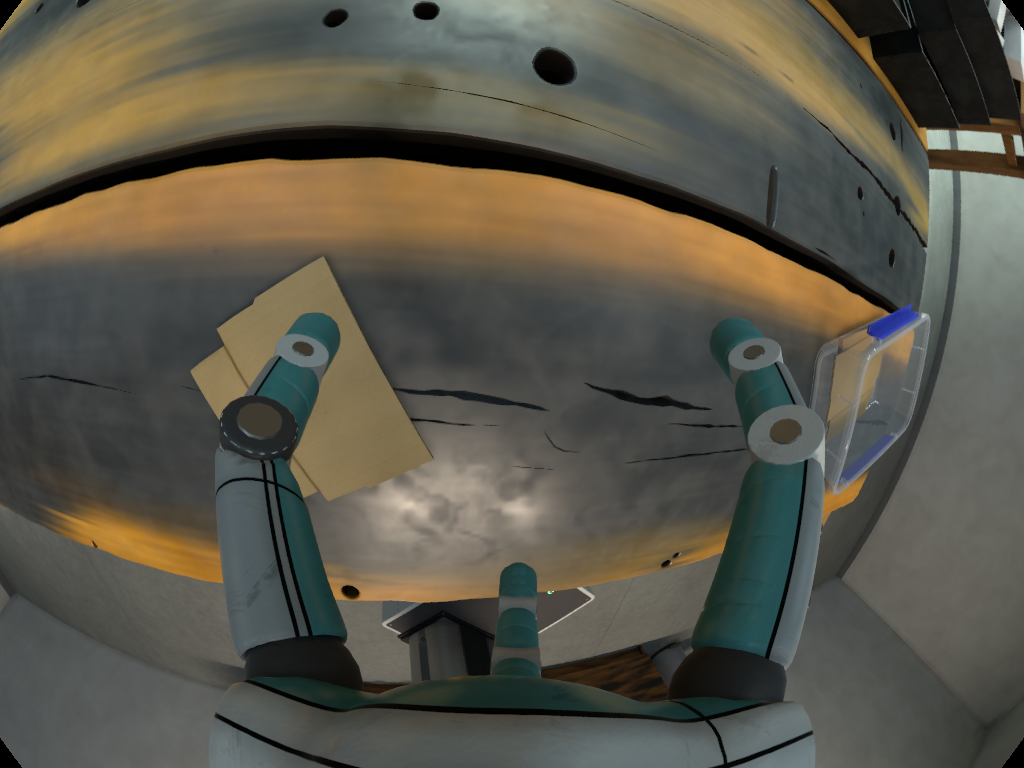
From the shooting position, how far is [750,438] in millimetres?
67

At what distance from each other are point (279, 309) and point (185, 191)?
0.362ft

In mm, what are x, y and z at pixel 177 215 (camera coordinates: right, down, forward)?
(-214, -108, 154)

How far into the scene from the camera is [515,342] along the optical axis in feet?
0.779

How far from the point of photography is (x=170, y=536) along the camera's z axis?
0.223 metres

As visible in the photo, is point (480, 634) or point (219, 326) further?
point (480, 634)

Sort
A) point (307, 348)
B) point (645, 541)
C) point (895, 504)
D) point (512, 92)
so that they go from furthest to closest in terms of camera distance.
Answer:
1. point (895, 504)
2. point (645, 541)
3. point (512, 92)
4. point (307, 348)

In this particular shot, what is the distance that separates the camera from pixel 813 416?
6.0 cm

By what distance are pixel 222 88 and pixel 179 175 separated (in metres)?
0.062

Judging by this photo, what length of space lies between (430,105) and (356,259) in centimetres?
10.3

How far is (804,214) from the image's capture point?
0.833ft

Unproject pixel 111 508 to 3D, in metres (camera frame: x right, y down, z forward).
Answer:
(-0.387, 0.120, 0.197)

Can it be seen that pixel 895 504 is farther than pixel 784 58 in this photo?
Yes

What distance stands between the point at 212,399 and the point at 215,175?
148mm

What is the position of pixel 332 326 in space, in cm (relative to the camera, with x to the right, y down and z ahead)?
(-5.9, -1.9, 11.2)

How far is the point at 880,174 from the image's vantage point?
261 millimetres

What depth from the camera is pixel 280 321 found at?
19.5 centimetres

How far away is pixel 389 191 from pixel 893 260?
2.083 feet

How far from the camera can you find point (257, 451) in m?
0.060

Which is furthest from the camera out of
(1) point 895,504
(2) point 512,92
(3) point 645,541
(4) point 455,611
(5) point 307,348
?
(1) point 895,504

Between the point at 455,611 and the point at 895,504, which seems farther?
the point at 895,504

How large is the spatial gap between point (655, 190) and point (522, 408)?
0.192 meters

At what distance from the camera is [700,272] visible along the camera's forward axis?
0.250 m
